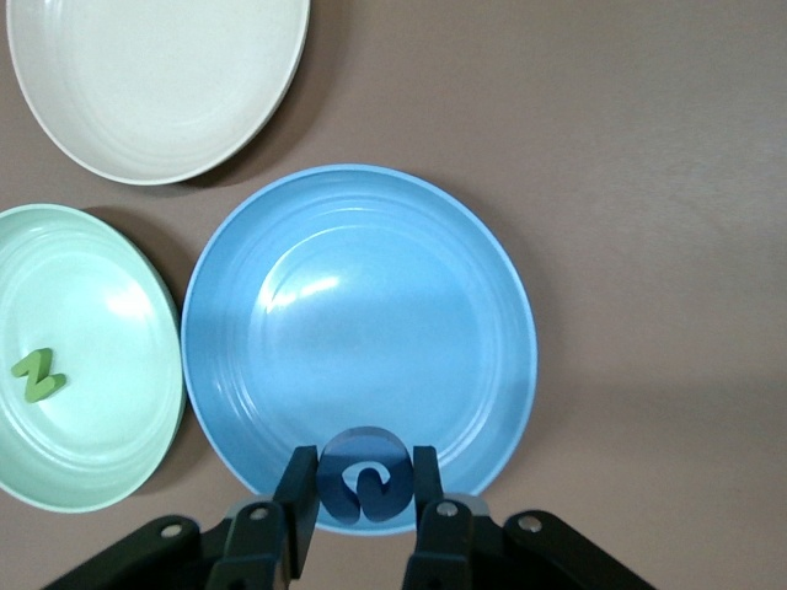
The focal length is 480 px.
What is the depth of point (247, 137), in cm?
25.3
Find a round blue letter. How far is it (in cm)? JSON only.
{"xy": [364, 478], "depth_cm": 14.0}
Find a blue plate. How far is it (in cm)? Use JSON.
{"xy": [369, 333], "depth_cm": 26.9}
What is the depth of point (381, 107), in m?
0.260
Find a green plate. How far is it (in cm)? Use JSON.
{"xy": [98, 432], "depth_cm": 32.4}
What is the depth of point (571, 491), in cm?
25.3
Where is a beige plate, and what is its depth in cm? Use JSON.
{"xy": [160, 73], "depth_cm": 28.9}
